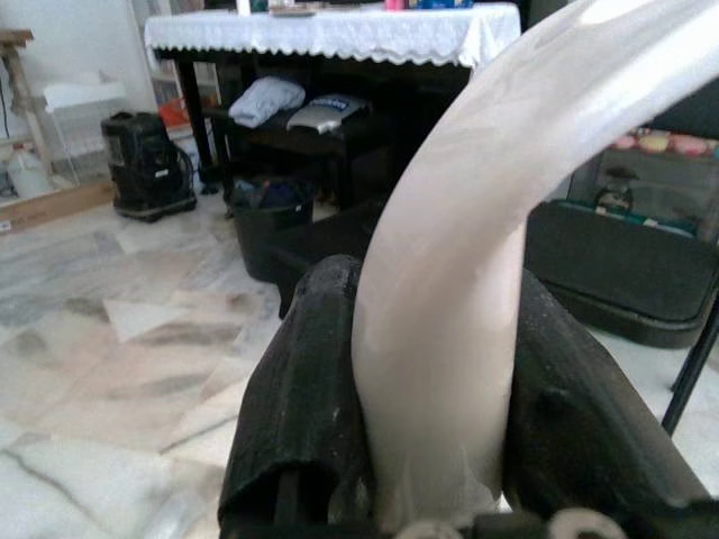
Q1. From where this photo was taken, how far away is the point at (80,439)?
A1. About 87.5 cm

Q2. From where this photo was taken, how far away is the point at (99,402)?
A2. About 94.6 cm

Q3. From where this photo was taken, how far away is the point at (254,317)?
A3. About 117.1 cm

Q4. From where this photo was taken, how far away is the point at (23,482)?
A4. About 81.4 cm

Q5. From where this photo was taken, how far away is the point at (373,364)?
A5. About 5.9 cm

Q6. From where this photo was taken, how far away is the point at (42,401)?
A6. About 95.3 cm

